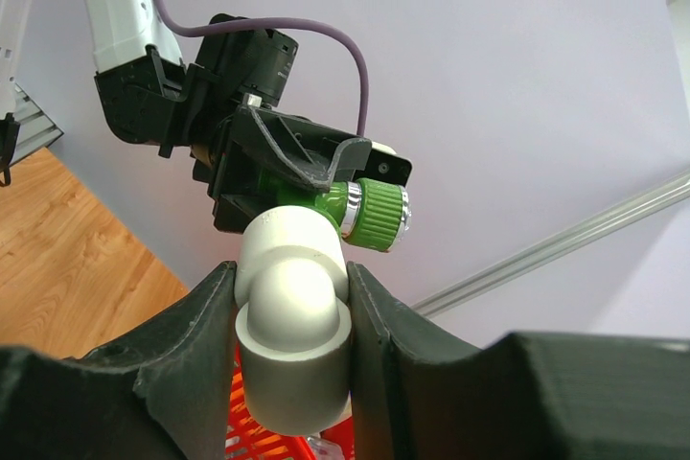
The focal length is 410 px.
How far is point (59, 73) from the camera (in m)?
0.690
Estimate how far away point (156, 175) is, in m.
0.777
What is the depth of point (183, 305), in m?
0.105
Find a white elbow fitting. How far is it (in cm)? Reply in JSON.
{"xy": [293, 320], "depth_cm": 10.7}
